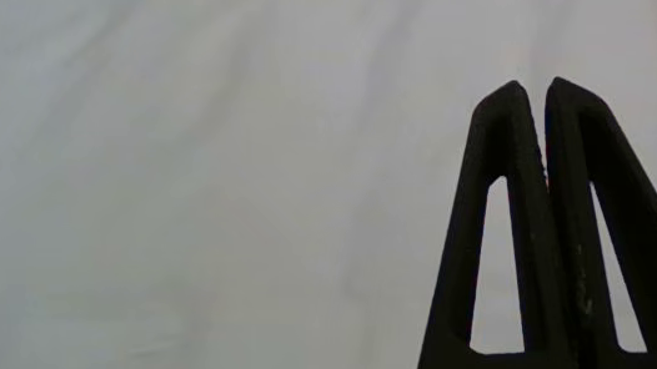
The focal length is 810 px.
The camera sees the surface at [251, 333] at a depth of 31.6 centimetres.
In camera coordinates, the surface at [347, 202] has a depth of 32.6 centimetres.
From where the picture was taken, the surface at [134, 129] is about 36.3 centimetres away.
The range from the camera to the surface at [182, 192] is 34.5 centimetres.
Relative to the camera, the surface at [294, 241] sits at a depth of 32.5 centimetres.
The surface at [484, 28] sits 34.5 centimetres from the camera.
